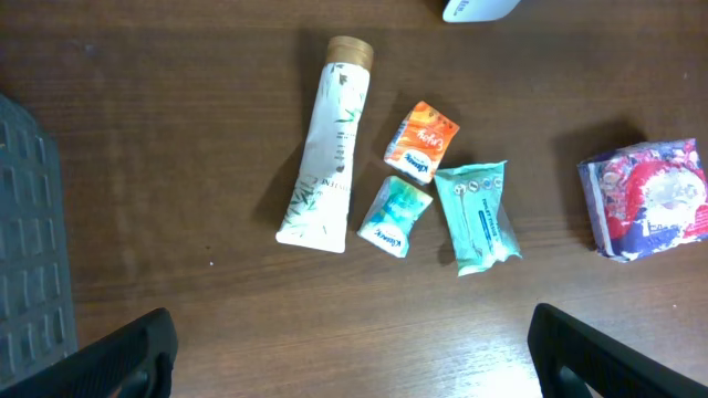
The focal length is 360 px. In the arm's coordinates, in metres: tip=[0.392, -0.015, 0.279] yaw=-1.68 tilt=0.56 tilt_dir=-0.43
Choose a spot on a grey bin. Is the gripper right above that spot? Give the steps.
Grey bin: at (38, 326)
Spot straight below the gripper: (299, 251)
Offset right in the image ≈ -0.195 m
Offset up in the image ≈ -0.051 m
Image right, in the arm's axes = (cos(yaw), sin(yaw)) = (cos(-1.68), sin(-1.68)) = (-0.109, -0.994)
Image up, in the arm's axes = (-sin(yaw), cos(yaw)) = (0.994, -0.109)
Move = offset right × image right + offset up × image up = -0.195 × (-0.109, -0.994) + (-0.051) × (0.994, -0.109) = (-0.029, 0.199) m
Target = tip + move = (0.392, -0.015) + (-0.029, 0.199) = (0.363, 0.184) m
Length of the move = √((-0.029)² + 0.199²) = 0.201 m
Lined up (within 0.02 m)? 0.201 ≥ 0.02, so no
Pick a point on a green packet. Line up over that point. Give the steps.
Green packet: at (470, 184)
Spot straight below the gripper: (299, 251)
Offset right in the image ≈ 0.178 m
Offset up in the image ≈ 0.075 m
Image right, in the arm's axes = (cos(yaw), sin(yaw)) = (cos(-1.68), sin(-1.68)) = (-0.109, -0.994)
Image up, in the arm's axes = (-sin(yaw), cos(yaw)) = (0.994, -0.109)
Move = offset right × image right + offset up × image up = 0.178 × (-0.109, -0.994) + 0.075 × (0.994, -0.109) = (0.055, -0.185) m
Target = tip + move = (0.392, -0.015) + (0.055, -0.185) = (0.447, -0.200) m
Length of the move = √(0.055² + (-0.185)²) = 0.193 m
Lined up before moving (within 0.02 m)? 0.193 ≥ 0.02, so no
